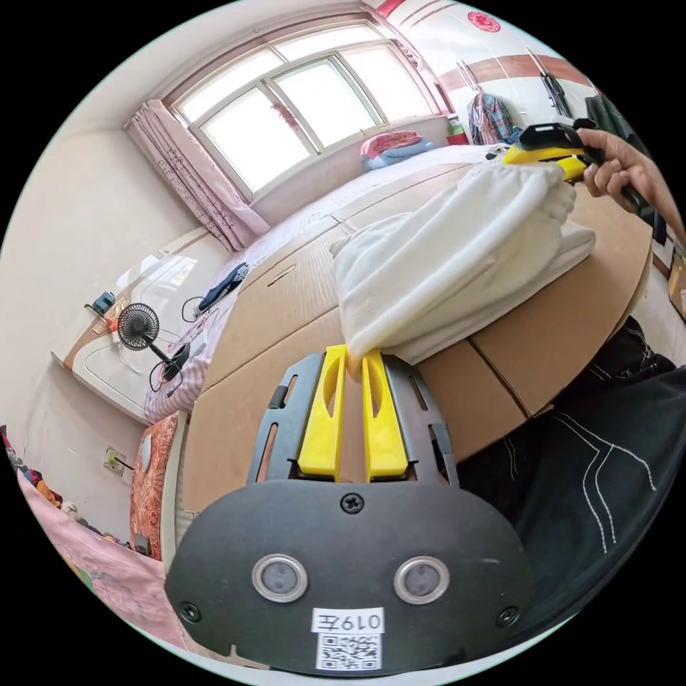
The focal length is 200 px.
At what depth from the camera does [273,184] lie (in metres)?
2.569

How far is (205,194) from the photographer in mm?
2140

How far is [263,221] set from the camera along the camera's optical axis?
2.743 meters

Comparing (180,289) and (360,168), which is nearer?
(180,289)

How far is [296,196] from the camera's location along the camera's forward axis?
267.8 centimetres

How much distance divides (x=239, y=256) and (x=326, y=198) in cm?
145.2

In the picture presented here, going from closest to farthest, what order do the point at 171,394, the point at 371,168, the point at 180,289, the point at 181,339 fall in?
the point at 171,394 → the point at 181,339 → the point at 180,289 → the point at 371,168

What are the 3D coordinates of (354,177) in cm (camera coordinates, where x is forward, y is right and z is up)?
(250.6, 12.1, 270.1)

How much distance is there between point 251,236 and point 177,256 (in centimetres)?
141.7

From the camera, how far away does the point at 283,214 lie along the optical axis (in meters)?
2.817

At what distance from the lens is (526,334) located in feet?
0.599

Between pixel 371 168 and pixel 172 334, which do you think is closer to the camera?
pixel 172 334

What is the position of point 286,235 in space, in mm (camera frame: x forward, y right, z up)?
(1702, -577, 1080)

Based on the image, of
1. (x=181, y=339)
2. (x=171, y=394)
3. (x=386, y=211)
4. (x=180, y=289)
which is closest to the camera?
(x=386, y=211)

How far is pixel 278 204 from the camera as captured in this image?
2726 mm

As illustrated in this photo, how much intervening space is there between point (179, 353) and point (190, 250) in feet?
6.536

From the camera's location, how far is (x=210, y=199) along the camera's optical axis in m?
2.232

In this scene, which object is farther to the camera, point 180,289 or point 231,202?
point 231,202

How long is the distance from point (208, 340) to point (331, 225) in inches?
35.19

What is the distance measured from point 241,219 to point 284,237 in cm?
180.3

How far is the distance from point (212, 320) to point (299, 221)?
57.14 inches

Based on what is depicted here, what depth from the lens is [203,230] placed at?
2435 millimetres

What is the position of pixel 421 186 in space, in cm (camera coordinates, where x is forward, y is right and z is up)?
(69.4, 34.1, 73.1)
